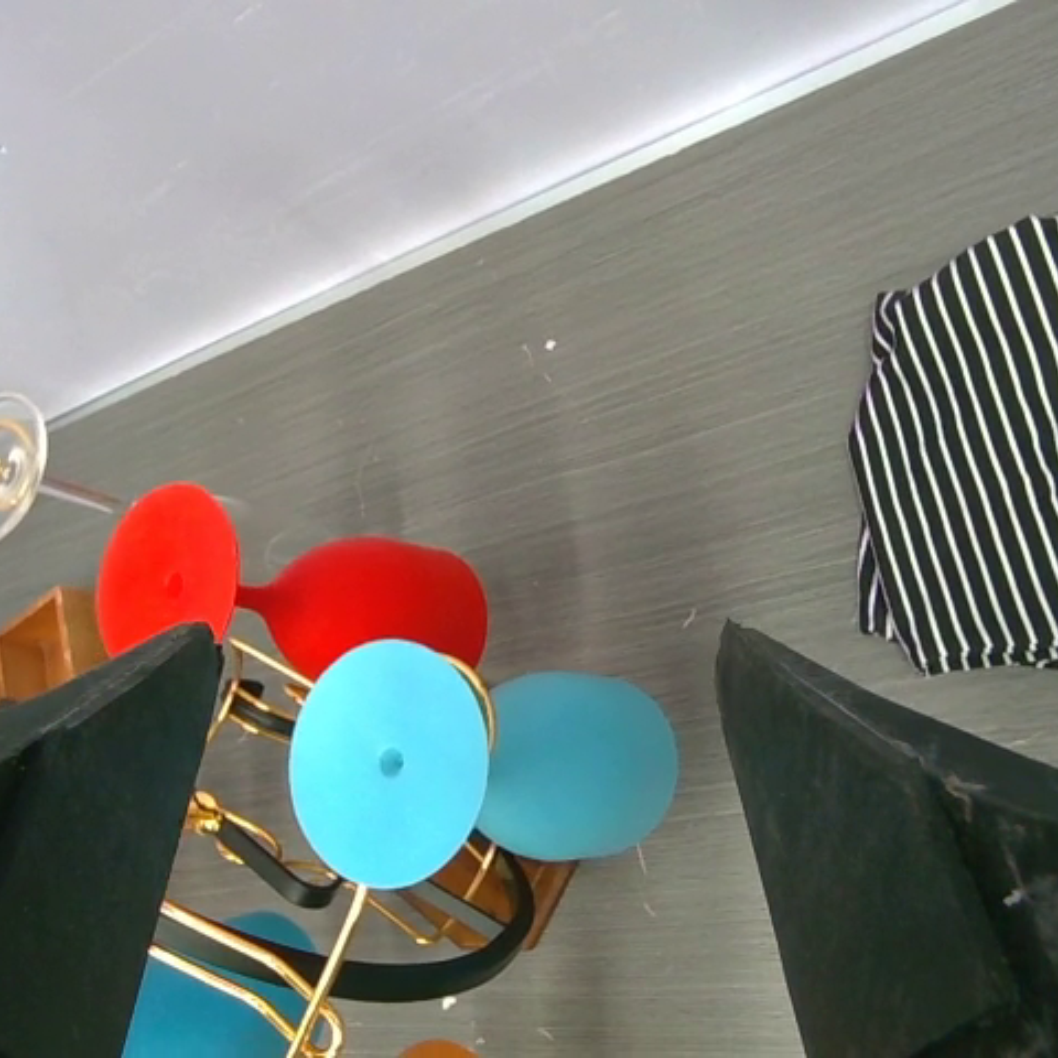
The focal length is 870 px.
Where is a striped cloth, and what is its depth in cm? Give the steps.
Location: (1023, 435)
Opposite edges: (1020, 221), (1020, 662)
Apparent size = 662 - 221 = 441 px
Physical size ≈ 21.6 cm
Distance from the camera = focal length · physical size / apparent size = 870 · 21.6 / 441 = 42.6 cm
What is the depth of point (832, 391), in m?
0.485
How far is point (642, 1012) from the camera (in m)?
0.462
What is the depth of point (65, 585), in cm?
79.9
